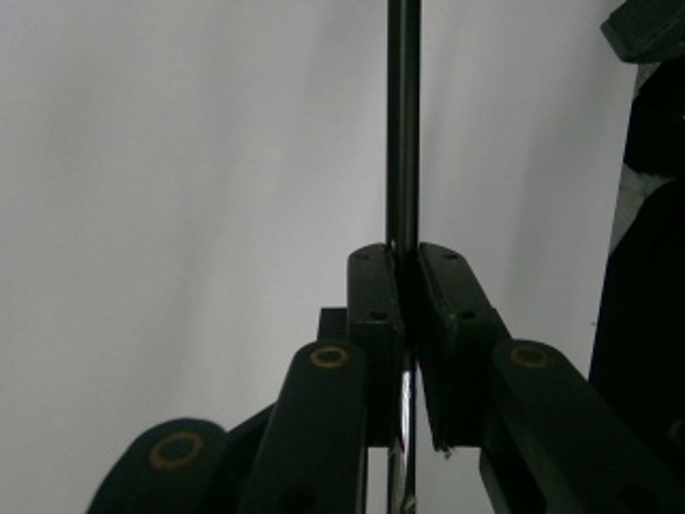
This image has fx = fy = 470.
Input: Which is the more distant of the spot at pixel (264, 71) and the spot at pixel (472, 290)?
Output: The spot at pixel (264, 71) is further away.
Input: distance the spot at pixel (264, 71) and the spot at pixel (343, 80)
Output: It's about 3.8 centimeters.
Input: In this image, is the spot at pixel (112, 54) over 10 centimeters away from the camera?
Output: yes
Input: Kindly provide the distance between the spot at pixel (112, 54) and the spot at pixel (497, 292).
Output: The distance is about 21.2 centimeters.
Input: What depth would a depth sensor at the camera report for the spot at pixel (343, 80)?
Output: Somewhere near 22.5 centimeters.
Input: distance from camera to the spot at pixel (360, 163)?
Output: About 21.9 centimeters.
